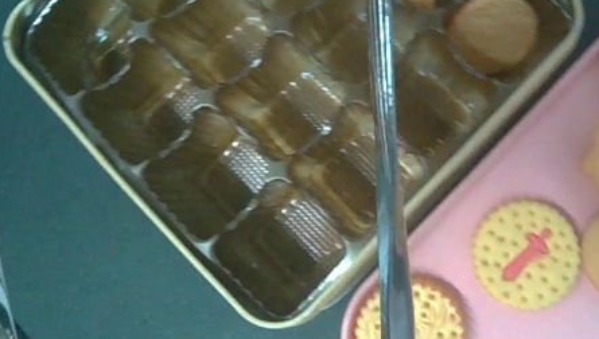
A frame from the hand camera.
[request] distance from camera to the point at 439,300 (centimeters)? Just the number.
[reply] 25.2
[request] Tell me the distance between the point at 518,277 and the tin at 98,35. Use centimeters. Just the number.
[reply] 22.1
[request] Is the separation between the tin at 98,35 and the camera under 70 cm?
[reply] yep
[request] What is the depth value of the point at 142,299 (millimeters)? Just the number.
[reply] 296
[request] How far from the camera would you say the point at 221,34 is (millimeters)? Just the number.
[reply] 281
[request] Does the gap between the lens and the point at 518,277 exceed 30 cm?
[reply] nope
